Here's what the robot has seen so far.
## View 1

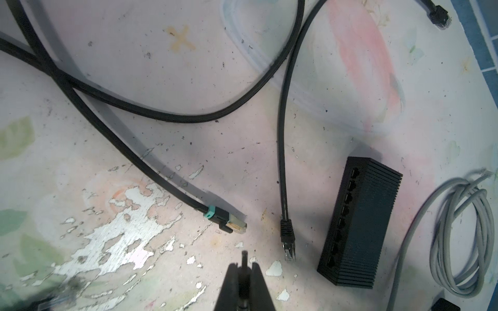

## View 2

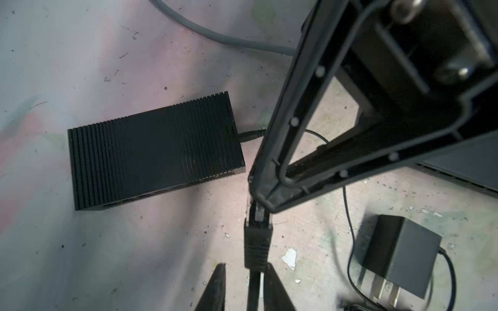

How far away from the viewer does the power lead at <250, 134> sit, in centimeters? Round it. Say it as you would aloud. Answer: sixteen centimetres
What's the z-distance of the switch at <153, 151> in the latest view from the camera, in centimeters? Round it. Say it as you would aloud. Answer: fifteen centimetres
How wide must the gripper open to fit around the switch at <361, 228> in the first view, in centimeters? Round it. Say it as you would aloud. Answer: seven centimetres
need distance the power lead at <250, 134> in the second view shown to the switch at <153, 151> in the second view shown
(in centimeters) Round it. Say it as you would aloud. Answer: eight centimetres
